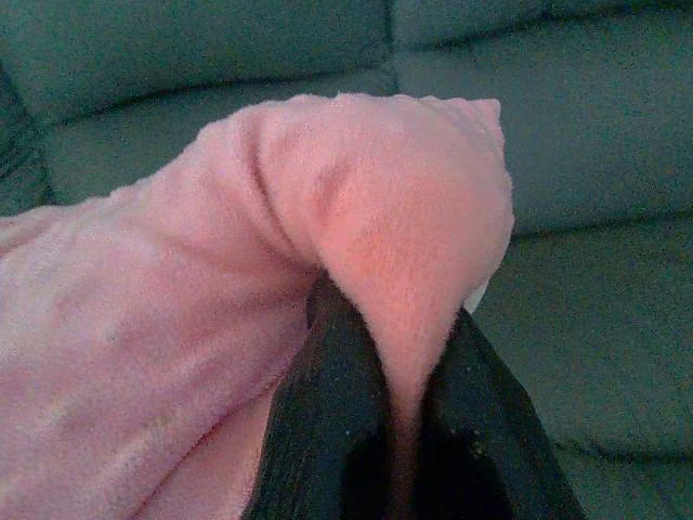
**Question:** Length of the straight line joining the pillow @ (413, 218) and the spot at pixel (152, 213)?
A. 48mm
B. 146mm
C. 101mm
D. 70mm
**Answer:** D

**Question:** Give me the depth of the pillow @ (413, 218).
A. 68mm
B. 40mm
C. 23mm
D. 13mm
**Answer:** A

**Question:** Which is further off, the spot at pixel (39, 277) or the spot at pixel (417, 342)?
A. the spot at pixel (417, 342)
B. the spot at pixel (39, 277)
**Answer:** B

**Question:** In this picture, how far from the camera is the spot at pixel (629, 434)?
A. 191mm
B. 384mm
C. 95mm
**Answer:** B

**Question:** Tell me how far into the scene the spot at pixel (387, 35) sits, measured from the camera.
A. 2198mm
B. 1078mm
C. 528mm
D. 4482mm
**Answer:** C

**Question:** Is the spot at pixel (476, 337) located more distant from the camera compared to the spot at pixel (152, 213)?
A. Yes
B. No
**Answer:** B

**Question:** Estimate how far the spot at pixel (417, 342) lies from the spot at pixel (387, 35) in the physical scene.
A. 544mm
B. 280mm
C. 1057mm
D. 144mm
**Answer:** A

